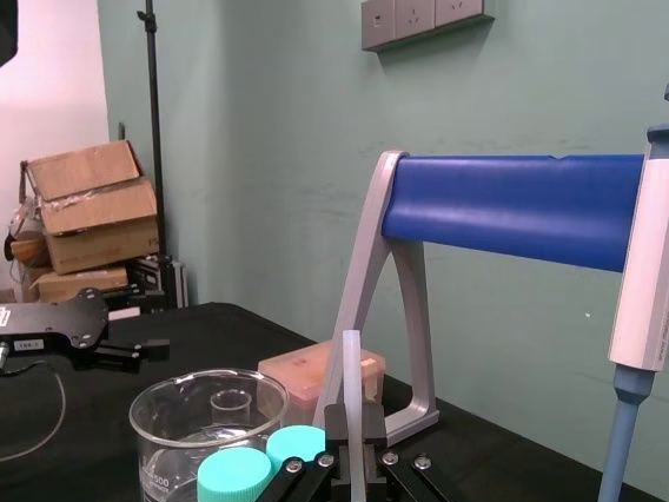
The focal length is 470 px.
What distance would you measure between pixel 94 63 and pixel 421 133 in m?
2.254

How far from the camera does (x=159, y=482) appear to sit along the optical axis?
0.805 feet

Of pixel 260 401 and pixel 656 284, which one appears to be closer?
pixel 656 284

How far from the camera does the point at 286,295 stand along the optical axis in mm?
1264

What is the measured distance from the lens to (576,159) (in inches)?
11.22

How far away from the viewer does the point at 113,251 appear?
5.858 ft

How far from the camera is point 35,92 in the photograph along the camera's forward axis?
7.443ft

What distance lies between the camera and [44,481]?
1.243 ft

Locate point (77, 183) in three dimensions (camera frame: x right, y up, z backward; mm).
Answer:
(-953, 251, -1689)

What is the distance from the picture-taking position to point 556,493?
0.376m

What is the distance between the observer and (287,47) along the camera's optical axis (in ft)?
3.738

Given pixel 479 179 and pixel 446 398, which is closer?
pixel 479 179

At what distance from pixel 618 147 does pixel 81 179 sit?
67.26 inches

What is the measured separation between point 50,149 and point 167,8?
1145 millimetres

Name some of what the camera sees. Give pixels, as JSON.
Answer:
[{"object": "rod", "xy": [352, 375]}]

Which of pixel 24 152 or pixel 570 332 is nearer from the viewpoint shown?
pixel 570 332

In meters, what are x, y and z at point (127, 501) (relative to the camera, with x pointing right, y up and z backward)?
(-0.163, -0.197, -0.358)

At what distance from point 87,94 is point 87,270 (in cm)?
117.1
